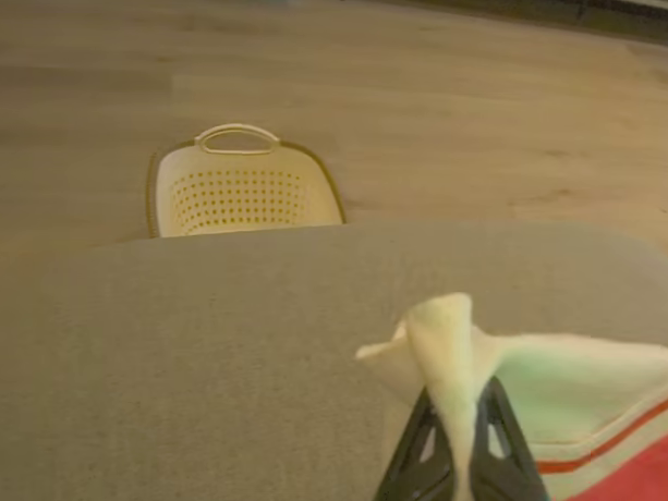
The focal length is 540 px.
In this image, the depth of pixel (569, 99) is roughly 157 cm.
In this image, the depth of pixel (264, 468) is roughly 25 cm.
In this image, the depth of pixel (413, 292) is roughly 36 cm.
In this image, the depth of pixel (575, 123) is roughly 146 cm.
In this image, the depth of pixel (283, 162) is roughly 90 cm.
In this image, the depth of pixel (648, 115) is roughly 157 cm.
